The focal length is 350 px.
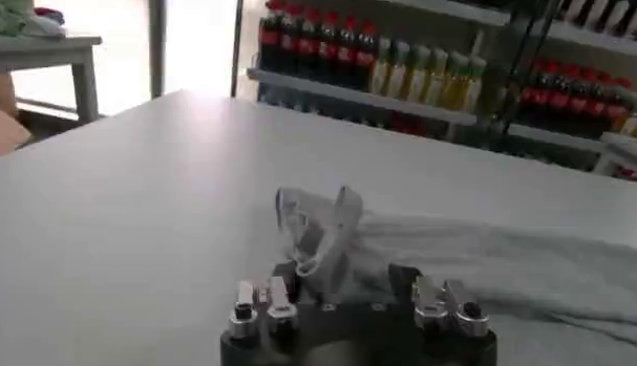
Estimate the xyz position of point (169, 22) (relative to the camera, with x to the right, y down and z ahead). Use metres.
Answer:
(-0.799, -0.861, 1.880)

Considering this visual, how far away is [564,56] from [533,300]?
66.72 inches

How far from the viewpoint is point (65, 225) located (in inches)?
9.37

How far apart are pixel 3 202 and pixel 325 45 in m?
1.164

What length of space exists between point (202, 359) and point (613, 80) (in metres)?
1.698

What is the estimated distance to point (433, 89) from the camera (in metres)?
1.295

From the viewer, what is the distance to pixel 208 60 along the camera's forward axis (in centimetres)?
194.0

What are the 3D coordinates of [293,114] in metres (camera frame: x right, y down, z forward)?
(-0.043, -0.116, 0.595)

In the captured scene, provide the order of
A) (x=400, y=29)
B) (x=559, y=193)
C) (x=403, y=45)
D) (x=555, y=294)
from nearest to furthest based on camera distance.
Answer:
(x=555, y=294)
(x=559, y=193)
(x=403, y=45)
(x=400, y=29)

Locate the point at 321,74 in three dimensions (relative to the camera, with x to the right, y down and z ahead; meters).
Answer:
(0.013, -0.410, 1.322)

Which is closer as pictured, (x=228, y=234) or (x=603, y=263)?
(x=228, y=234)

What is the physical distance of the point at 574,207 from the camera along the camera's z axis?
0.445 meters

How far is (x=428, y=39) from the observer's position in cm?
154.9

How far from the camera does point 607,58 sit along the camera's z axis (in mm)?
1508

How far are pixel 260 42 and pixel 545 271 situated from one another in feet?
4.060

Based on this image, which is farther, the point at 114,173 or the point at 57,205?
the point at 114,173

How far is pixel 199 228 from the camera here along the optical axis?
26.3cm

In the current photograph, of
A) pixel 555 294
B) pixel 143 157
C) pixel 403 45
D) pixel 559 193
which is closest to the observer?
pixel 555 294

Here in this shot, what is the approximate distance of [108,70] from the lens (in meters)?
2.012

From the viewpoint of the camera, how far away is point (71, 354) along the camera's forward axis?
159 mm

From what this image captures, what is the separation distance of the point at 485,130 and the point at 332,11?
825 mm

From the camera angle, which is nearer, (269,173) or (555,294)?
(555,294)

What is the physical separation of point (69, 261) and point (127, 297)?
0.049 metres
